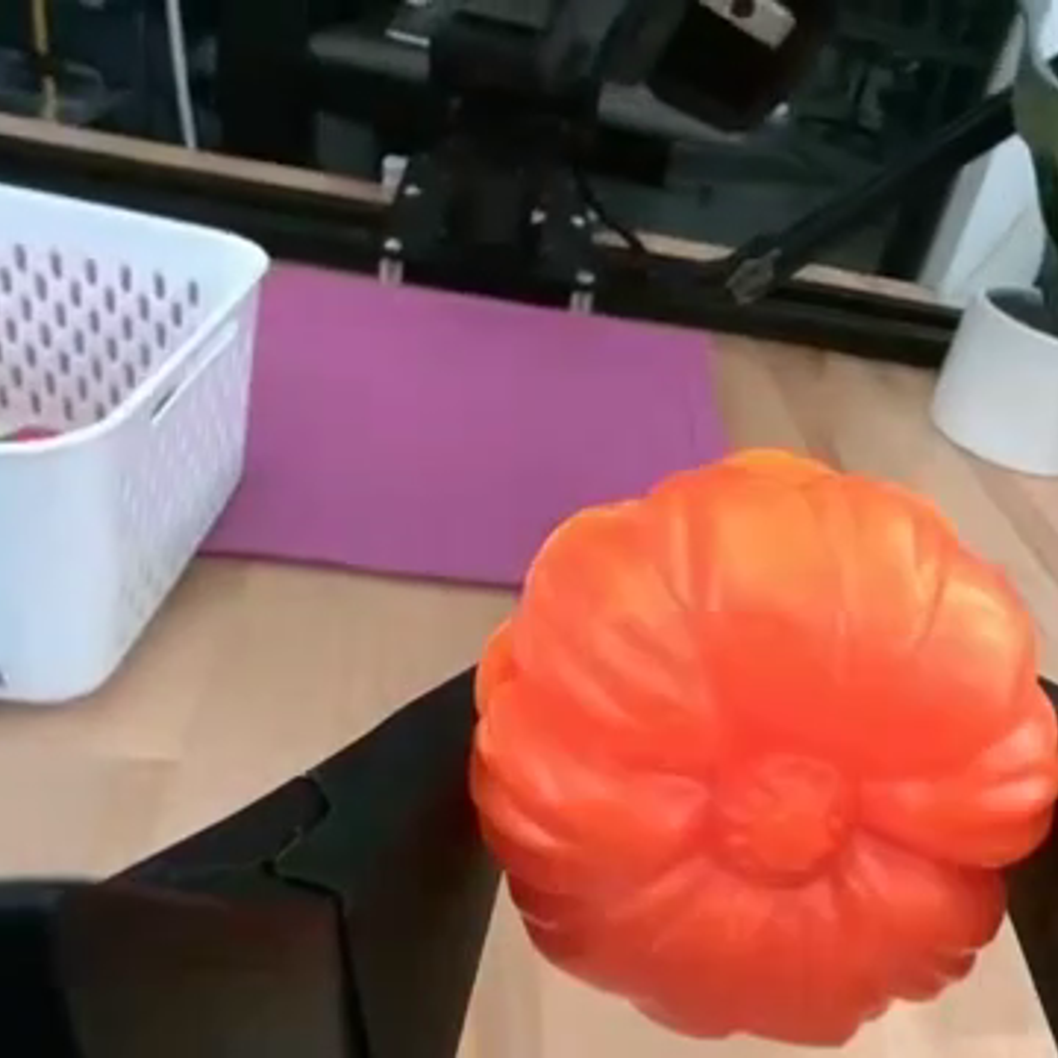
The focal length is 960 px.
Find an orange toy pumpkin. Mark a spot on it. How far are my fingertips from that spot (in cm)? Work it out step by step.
Where the fingertips would meet: pixel (749, 705), depth ≈ 11.0 cm
Orange toy pumpkin: pixel (765, 780), depth ≈ 7.6 cm
Ahead = object depth - fingertip depth = 7.6 - 11.0 = -3.4 cm
Right of the fingertips ≈ -0.2 cm
Down from the fingertips ≈ 0.0 cm
Straight-line distance = √(ahead² + right² + down²) = √((-3.4)² + (-0.2)² + 0.0²) = 3.4 cm
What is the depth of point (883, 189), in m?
0.546
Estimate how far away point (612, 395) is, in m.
0.459
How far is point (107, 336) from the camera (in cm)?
32.3
